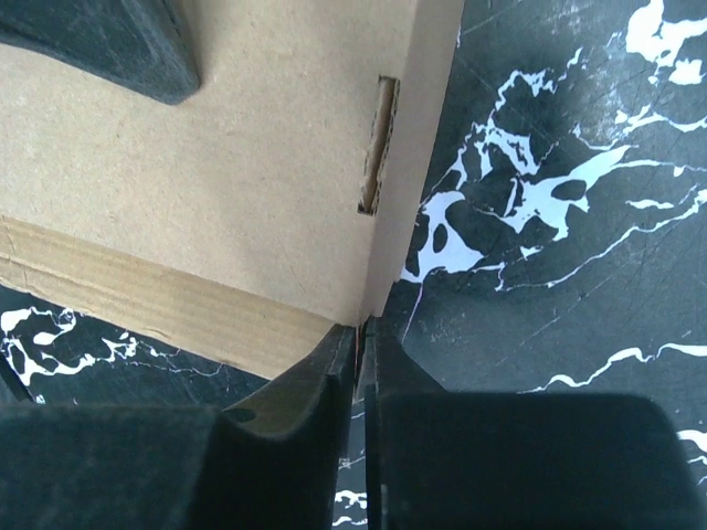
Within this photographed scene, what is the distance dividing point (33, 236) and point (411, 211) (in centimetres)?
11.8

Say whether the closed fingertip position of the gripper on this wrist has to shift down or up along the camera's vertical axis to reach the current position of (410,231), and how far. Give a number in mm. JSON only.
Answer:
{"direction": "up", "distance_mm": 30}

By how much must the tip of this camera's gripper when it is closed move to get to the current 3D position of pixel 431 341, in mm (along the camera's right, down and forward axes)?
(27, 9, 24)

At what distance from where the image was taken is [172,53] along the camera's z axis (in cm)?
9.9

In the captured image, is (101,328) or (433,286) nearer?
(433,286)

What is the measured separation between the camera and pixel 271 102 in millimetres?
108

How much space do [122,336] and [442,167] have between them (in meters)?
0.167

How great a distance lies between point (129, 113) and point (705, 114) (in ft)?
0.487

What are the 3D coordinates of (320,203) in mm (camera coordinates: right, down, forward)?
(-7, -14, 113)

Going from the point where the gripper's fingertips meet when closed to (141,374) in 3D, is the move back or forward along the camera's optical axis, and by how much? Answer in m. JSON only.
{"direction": "forward", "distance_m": 0.081}

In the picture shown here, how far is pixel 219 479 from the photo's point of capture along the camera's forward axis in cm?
4.3

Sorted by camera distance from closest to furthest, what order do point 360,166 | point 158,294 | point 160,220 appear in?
point 360,166 < point 160,220 < point 158,294

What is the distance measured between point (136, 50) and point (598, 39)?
114 millimetres

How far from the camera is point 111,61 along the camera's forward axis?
0.101 m

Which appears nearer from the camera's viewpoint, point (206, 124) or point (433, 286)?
point (206, 124)

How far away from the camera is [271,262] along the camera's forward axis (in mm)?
123

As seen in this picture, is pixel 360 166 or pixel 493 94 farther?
pixel 493 94

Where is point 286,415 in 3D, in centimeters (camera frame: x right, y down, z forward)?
(-1.0, 2.3, 7.3)

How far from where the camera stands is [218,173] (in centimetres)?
11.8

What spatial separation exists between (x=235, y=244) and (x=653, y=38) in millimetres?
122

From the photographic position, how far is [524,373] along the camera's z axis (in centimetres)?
16.6

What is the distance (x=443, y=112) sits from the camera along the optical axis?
0.145 meters

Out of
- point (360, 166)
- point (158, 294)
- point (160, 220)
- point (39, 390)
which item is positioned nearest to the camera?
point (360, 166)

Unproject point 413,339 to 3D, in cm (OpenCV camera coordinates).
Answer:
(2.2, 2.7, 17.5)

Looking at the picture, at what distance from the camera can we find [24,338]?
24.9 centimetres

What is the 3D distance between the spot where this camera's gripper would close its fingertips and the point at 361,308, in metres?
0.030
